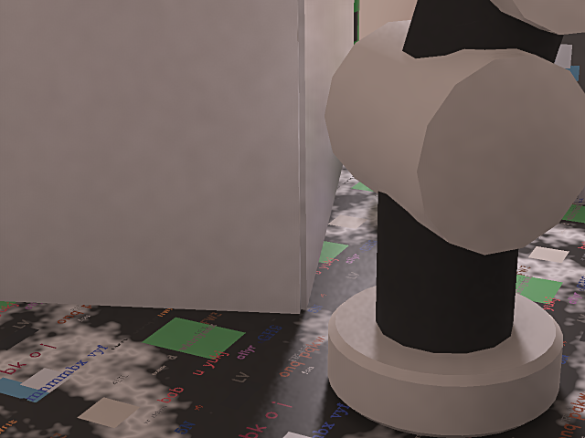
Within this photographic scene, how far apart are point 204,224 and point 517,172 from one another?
8.70 inches

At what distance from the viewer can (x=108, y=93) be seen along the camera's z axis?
61.4 cm

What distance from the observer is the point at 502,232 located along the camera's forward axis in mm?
489

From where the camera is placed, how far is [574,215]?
31.71 inches

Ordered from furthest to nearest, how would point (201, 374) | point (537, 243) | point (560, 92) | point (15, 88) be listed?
point (537, 243), point (15, 88), point (201, 374), point (560, 92)

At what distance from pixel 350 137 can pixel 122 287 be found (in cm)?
20.8

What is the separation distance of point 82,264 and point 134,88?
120 millimetres

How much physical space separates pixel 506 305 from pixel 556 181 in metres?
0.074

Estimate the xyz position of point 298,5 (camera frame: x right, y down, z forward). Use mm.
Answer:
(3, -120, 589)

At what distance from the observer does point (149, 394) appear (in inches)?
22.03

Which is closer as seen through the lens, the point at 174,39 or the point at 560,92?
the point at 560,92

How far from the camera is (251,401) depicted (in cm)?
55.1

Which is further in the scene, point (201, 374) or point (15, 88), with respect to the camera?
point (15, 88)

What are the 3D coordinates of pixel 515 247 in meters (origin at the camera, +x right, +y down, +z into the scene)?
(0.105, 0.014, 0.495)

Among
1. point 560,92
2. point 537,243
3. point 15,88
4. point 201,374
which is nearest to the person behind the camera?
point 560,92

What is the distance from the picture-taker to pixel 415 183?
46.7cm

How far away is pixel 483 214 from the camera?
0.482 meters

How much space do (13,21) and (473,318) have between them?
0.310 metres

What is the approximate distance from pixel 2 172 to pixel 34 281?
7.4 centimetres

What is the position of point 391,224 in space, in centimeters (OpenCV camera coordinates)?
(4.9, 0.2, 52.0)

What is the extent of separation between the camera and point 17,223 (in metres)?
0.651

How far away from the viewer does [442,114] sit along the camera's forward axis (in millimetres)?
456

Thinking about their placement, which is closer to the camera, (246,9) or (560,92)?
(560,92)
